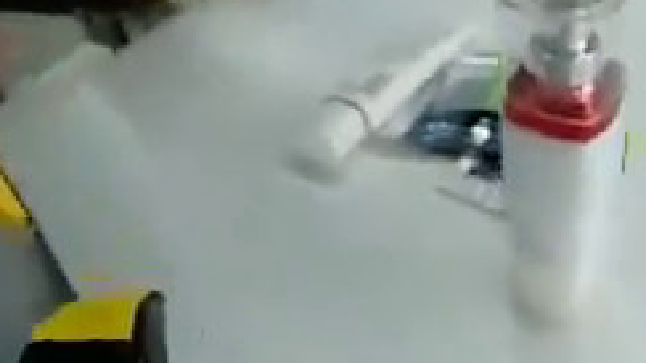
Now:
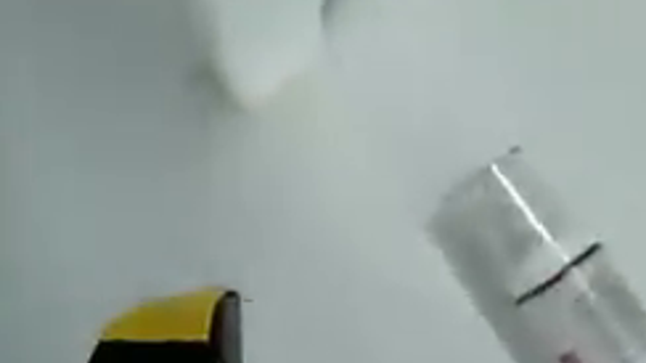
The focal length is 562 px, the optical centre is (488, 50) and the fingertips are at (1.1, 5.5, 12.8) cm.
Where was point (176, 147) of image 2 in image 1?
out of view
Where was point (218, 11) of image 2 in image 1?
[583, 252]
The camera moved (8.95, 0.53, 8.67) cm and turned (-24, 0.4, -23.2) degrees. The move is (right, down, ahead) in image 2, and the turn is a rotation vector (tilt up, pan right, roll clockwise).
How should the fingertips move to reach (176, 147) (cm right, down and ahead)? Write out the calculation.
Match in image 1: out of view, so can't triangulate
Depth by eye ~ 17.3 cm
Right of the camera ~ -10.9 cm
Down from the camera ~ 3.4 cm
From the fingertips = (right, down, depth) - fingertips = (-10.9, 3.4, 17.3) - (1.1, 5.5, 12.8) = (-12.0, -2.1, 4.5) cm
Between the fingers? no
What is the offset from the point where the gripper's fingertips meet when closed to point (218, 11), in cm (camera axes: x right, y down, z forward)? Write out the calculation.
Match in image 1: (583, 252)
Lens distortion: large, but it mostly cancels out here
Corrected for the turn = (583, 252) rotated by (24, -0.4, 23.2) degrees = (537, 33)
Disparity in x = 537 - 218 = 319 px
Pixels from centre = 537 - 488 = 49 px
Depth = (focal length * move right - pixels from centre * move ahead) / disparity = (562 * 8.95 - 49 * 8.67) / 319 = (5029.9 - 424.83) / 319 = 4605.07 / 319 = 14.4 cm
Right of the camera ~ -7.6 cm
Down from the camera ~ -1.1 cm
From the fingertips = (right, down, depth) - fingertips = (-7.6, -1.1, 14.4) - (1.1, 5.5, 12.8) = (-8.7, -6.6, 1.6) cm
Between the fingers? no
